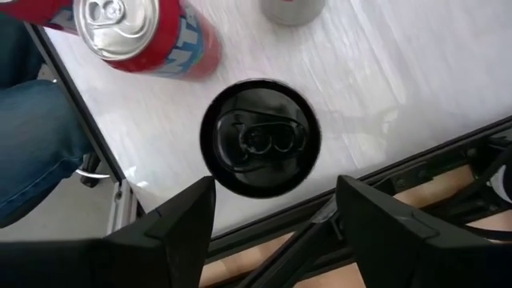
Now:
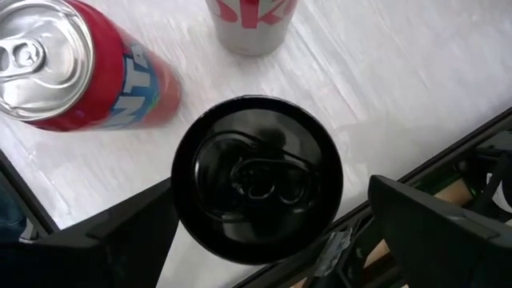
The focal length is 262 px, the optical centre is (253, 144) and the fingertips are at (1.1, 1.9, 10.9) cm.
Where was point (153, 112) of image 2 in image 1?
[196, 66]
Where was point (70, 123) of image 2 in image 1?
[135, 66]
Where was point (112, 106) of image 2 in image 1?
[167, 55]
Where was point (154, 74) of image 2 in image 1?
[200, 34]
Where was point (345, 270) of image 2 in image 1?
[337, 222]
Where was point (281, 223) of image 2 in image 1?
[279, 169]
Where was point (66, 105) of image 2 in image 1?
[135, 51]
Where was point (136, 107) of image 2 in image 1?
[184, 60]
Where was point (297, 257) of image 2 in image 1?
[305, 207]
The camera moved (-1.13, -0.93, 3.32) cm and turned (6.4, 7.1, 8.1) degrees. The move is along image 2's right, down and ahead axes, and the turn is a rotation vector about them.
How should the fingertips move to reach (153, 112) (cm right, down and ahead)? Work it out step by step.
Match in image 1: (196, 66)
Lens distortion: small
With the camera's turn undone = (196, 66) rotated by (-6.4, -7.1, -8.1) degrees = (154, 106)
Disparity in y = 106 - 112 = -6 px, too small to triangulate
Depth ~ 18.1 cm
Right of the camera = (x - centre x) * depth / focal length = (153 - 253) * 18.1 / 262 = -6.9 cm
Down from the camera = (y - centre y) * depth / focal length = (112 - 144) * 18.1 / 262 = -2.2 cm
From the fingertips = (right, down, depth) - fingertips = (-6.9, -2.2, 18.1) - (1.1, 1.9, 10.9) = (-8.0, -4.1, 7.2) cm
If I closed now, would that point be between the fingertips? no
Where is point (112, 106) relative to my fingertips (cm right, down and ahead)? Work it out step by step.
Match in image 1: (167, 55)
Lens distortion: small
With the camera's turn undone = (167, 55) rotated by (-6.4, -7.1, -8.1) degrees = (122, 98)
Disparity in x = 122 - 112 = 10 px
Pixels from centre = 122 - 253 = -131 px
Depth = (focal length * move right - pixels from centre * move ahead) / disparity = (262 * (-1.13) - (-131) * 3.32) / 10 = (-296.06 - (-434.92)) / 10 = 138.86 / 10 = 13.9 cm
Right of the camera = (x - centre x) * depth / focal length = (112 - 253) * 13.9 / 262 = -7.5 cm
Down from the camera = (y - centre y) * depth / focal length = (106 - 144) * 13.9 / 262 = -2.0 cm
From the fingertips = (right, down, depth) - fingertips = (-7.5, -2.0, 13.9) - (1.1, 1.9, 10.9) = (-8.6, -3.9, 3.0) cm
If I closed now, would that point be between the fingertips? no
